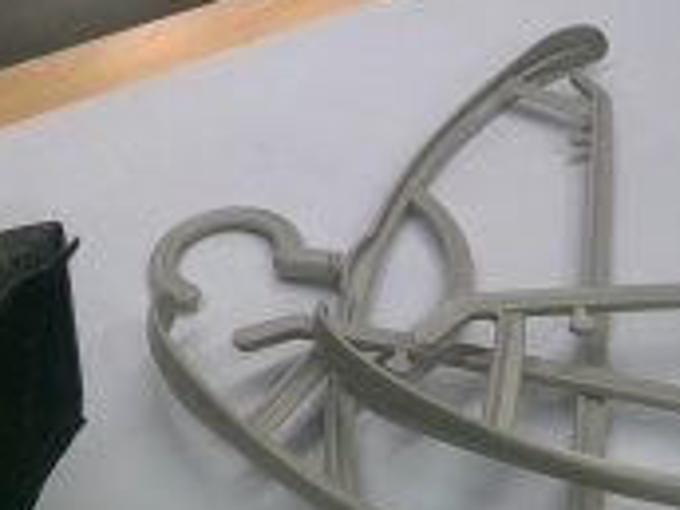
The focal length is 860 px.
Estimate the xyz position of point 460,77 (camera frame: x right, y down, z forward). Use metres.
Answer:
(0.069, -0.101, 0.479)

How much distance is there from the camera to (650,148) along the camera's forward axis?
42.5 cm

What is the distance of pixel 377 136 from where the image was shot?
1.429 ft

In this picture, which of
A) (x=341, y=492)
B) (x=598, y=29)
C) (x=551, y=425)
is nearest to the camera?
(x=341, y=492)

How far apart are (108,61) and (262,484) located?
33.0 centimetres

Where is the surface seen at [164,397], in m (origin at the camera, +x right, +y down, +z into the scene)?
(-0.063, 0.051, 0.316)

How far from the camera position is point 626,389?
1.007 ft

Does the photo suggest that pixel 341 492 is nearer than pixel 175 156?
Yes

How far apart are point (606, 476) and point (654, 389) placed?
5.4 centimetres

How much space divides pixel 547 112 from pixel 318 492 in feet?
0.862

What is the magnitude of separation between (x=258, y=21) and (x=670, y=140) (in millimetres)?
277

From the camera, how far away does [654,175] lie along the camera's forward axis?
40.8 cm

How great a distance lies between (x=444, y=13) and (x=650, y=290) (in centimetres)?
26.4

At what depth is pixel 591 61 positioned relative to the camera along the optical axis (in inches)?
18.96

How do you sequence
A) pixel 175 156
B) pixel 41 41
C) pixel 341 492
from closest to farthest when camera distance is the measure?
pixel 341 492 < pixel 175 156 < pixel 41 41

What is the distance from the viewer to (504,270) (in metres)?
0.363

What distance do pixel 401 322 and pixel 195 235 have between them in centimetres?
10.1

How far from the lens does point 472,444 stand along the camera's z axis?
0.272 m

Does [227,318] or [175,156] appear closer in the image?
[227,318]

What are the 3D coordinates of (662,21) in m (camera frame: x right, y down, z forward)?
(0.203, -0.147, 0.523)

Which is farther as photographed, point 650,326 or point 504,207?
point 504,207

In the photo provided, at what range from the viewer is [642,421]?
0.304 m

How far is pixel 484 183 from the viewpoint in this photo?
0.405 meters
